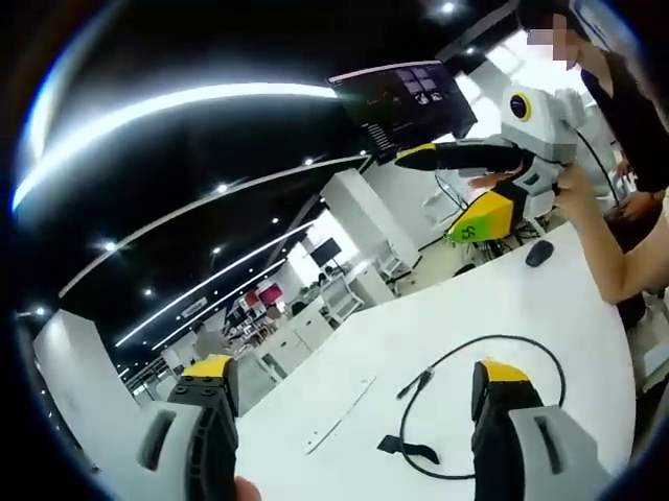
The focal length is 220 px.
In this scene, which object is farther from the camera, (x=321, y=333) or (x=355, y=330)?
(x=321, y=333)

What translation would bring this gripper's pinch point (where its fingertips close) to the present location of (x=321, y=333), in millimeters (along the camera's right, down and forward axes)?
(-370, 893, 2528)

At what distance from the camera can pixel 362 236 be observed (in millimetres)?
5031

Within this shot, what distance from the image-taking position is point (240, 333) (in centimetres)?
499.0

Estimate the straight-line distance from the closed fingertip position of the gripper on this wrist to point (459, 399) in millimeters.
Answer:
337

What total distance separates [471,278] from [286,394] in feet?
2.91

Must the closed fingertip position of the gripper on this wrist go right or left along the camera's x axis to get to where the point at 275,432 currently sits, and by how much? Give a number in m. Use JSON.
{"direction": "left", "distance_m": 0.247}

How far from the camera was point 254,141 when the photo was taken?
94.89 inches

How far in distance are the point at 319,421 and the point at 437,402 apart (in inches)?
13.79

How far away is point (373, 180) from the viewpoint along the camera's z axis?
5704 mm

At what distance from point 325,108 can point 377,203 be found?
265.7cm

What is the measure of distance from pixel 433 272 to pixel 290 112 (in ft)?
10.65

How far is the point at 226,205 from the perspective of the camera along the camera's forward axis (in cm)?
320.8

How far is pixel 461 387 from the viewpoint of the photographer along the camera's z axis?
0.33 metres

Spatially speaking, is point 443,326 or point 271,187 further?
point 271,187

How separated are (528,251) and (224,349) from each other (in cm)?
357.9

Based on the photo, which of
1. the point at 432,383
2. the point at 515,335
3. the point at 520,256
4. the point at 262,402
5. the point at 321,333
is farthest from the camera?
the point at 321,333

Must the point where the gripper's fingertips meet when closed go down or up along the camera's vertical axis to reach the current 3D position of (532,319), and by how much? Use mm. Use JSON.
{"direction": "down", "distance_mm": 75}

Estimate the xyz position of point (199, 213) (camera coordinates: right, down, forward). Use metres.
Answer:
(-2.374, -0.703, 2.813)

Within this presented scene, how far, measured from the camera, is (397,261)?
4.07m

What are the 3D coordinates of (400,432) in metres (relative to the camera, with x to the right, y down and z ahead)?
(0.093, 0.325, 0.310)

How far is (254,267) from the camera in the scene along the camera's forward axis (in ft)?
18.75

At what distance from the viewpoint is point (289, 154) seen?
3184 mm

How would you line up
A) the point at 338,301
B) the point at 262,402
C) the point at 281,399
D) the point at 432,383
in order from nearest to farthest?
the point at 432,383, the point at 281,399, the point at 262,402, the point at 338,301

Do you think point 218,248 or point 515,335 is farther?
point 218,248

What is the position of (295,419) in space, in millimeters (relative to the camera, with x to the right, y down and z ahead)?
(-182, 525, 567)

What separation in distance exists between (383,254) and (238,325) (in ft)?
13.19
